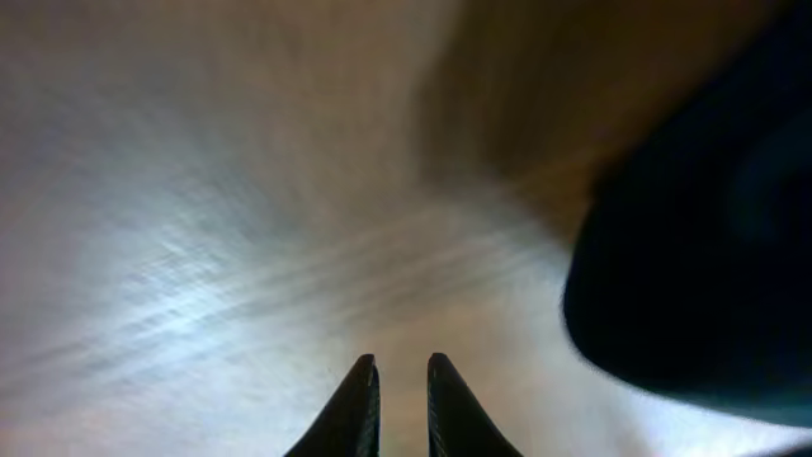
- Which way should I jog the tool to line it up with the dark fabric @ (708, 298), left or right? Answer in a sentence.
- The dark fabric @ (708, 298) lies to the gripper's right.
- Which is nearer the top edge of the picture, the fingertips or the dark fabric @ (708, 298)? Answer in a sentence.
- The dark fabric @ (708, 298) is closer to the top edge than the fingertips.
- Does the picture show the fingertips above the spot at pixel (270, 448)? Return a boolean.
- True.
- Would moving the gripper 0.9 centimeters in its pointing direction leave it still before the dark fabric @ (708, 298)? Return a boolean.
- True
